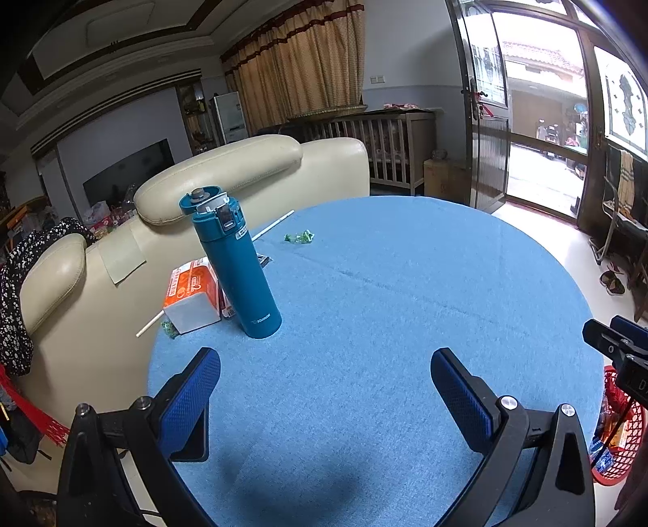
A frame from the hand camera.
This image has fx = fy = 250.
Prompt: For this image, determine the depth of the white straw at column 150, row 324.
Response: 43.6cm

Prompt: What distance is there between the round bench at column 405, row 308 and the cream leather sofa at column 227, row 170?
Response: 54.3cm

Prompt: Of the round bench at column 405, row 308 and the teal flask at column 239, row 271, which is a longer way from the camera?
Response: the round bench

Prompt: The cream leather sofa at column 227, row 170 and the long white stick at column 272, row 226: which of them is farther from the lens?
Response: the long white stick

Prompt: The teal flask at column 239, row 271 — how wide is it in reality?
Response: 6.1cm

